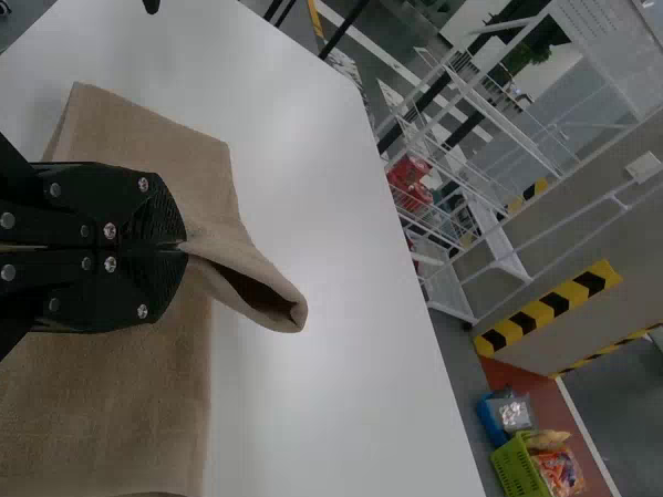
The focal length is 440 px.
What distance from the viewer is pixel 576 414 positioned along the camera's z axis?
273.2cm

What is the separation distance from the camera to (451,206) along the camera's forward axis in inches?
103.28

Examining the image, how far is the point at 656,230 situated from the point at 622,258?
0.177 meters

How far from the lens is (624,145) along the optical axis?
2111 mm

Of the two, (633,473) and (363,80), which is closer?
(633,473)

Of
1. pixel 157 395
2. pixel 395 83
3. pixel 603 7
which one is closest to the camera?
pixel 157 395

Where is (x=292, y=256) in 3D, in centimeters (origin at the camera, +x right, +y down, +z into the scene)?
(-4.8, 1.0, 54.0)

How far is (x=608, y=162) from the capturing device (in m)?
2.153

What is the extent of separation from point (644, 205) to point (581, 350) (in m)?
0.990

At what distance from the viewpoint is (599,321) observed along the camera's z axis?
2.288m

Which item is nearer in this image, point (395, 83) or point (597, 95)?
point (597, 95)

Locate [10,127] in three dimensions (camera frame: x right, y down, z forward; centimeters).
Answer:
(-29.6, -11.2, 39.7)

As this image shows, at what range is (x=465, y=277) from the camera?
257.9cm

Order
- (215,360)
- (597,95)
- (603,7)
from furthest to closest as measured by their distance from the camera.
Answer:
(597,95), (603,7), (215,360)

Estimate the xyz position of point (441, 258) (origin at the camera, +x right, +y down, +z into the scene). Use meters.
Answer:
(0.650, 0.059, 2.592)

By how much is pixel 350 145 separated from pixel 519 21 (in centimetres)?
95.6

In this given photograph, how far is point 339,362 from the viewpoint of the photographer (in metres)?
0.472

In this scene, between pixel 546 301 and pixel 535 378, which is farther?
pixel 535 378

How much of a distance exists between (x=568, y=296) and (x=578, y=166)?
2.151 feet

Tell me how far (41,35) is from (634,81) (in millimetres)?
1820

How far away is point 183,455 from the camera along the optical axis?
0.290 m

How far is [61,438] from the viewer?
26.6 cm

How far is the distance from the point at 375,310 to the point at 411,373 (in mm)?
91
